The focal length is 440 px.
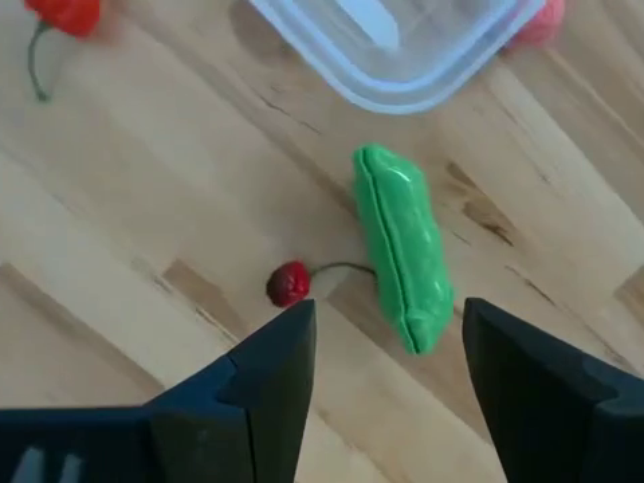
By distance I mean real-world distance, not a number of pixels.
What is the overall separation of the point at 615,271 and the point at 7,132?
286mm

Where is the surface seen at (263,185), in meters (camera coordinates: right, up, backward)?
(-0.026, 0.025, -0.202)

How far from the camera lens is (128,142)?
19.7 centimetres

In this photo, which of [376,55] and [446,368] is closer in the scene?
[376,55]

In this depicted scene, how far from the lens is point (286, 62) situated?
189mm

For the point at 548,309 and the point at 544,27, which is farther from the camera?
the point at 548,309

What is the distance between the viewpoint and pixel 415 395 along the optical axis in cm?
22.3

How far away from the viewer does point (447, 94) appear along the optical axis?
18.7cm

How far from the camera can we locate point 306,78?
0.190 metres

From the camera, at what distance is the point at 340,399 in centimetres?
22.7

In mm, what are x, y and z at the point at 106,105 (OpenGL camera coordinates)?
(-92, 59, -194)

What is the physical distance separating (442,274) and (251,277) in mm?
90

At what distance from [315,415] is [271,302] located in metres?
0.075

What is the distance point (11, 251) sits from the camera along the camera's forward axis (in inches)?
8.22

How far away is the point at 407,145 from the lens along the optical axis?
0.636 ft

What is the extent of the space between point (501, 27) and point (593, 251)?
0.112m

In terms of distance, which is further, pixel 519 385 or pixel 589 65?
pixel 589 65

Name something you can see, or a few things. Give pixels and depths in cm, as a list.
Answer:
- tupperware [413, 55]: 18.4 cm
- desk [120, 228]: 20.6 cm
- green pea pod [403, 251]: 17.6 cm
